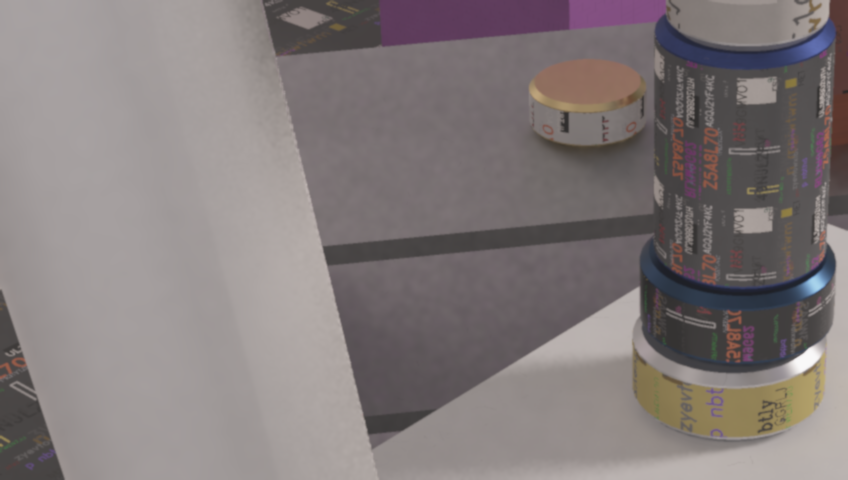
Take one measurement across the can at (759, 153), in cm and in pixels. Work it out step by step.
True size ≈ 7.2 cm
Edge pixels: (654, 151), (829, 155)
Size in pixels = √((829 - 654)² + (155 - 151)²) = 175 px
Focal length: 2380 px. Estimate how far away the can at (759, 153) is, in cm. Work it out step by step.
Distance = focal length · true size / size in pixels = 2380 · 7.2 / 175 = 97.9 cm
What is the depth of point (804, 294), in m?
1.006
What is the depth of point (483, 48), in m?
1.867
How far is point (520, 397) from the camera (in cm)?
106.9
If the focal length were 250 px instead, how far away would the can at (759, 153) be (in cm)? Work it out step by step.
Distance = focal length · true size / size in pixels = 250 · 7.2 / 175 = 10.3 cm
